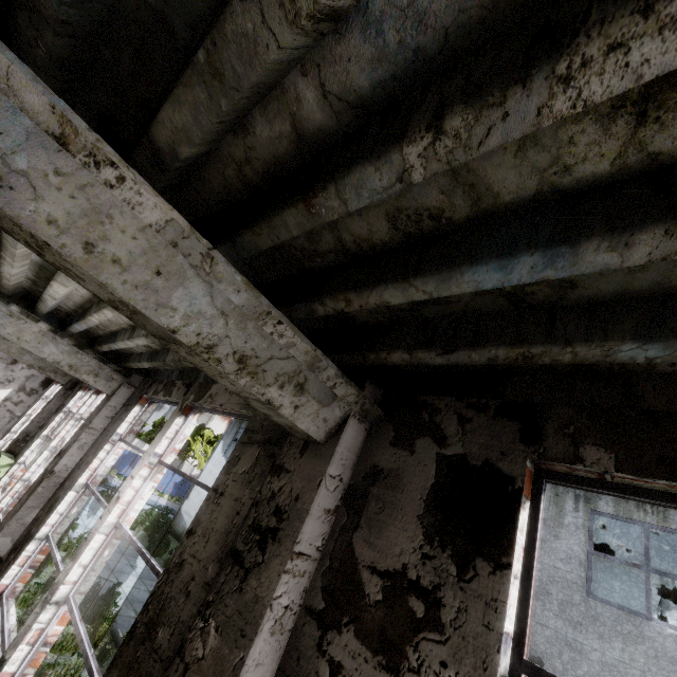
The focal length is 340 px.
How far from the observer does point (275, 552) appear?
1983 millimetres

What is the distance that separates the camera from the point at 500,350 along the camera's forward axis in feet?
5.37

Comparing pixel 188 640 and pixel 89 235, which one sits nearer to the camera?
pixel 89 235

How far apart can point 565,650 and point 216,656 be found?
405 inches

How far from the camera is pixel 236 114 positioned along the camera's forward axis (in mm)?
1289

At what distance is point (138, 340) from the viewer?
14.5 ft

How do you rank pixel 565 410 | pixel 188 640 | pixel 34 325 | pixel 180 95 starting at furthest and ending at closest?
pixel 34 325
pixel 188 640
pixel 565 410
pixel 180 95

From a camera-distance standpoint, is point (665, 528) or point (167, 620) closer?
point (167, 620)

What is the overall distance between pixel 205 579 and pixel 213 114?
9.61ft

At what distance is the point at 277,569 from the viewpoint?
6.24 feet

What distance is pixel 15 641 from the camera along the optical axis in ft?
11.5

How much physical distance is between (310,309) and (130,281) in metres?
0.93

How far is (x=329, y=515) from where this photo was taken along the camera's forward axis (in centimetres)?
214

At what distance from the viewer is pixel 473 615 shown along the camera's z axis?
1.46 m

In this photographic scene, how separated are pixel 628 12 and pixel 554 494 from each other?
1216 centimetres

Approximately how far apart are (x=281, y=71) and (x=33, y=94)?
2.93ft

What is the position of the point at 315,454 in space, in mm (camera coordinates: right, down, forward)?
(-154, 783, 2289)

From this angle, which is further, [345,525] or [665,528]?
[665,528]

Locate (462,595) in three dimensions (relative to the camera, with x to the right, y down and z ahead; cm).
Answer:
(56, 116, 153)

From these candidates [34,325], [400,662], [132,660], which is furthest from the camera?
[34,325]

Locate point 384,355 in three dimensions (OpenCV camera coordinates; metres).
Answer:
(0.29, 0.11, 2.14)

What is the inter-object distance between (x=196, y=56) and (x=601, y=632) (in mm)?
12119

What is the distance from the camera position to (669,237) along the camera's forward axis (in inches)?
37.4
